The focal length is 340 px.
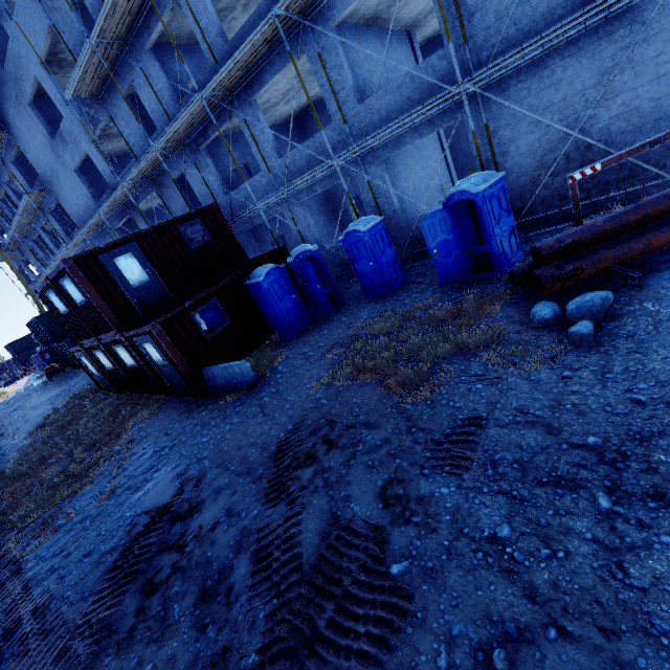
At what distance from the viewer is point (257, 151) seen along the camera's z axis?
544 inches

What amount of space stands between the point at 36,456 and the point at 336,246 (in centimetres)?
1355

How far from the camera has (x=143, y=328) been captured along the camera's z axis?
9.57 meters

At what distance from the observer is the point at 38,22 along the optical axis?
52.9 feet

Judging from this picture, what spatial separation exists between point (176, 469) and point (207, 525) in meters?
2.21

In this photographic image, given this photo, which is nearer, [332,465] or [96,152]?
[332,465]

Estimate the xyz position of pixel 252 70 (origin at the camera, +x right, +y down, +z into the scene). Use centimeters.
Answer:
(-290, -933, 1183)

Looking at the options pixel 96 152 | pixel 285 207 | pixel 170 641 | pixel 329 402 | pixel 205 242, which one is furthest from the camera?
pixel 96 152

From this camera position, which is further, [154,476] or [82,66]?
[82,66]

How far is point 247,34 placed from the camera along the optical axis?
11445mm

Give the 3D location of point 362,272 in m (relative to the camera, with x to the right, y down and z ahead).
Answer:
(0.91, -2.05, 11.03)

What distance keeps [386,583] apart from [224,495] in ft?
11.5

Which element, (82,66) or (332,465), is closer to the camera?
(332,465)

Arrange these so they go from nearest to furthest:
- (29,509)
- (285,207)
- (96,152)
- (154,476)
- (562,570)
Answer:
1. (562,570)
2. (154,476)
3. (29,509)
4. (285,207)
5. (96,152)

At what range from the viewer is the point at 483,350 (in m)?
6.09

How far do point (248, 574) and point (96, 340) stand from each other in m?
11.5

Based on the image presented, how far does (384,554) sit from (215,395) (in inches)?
292

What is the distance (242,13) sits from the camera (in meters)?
15.6

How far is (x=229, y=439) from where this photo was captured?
7.30m

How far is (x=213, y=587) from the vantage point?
4.53 meters

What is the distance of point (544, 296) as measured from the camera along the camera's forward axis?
672 centimetres

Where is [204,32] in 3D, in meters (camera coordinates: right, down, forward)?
(-4.74, -10.99, 12.20)

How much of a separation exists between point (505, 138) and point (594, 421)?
8.71 m
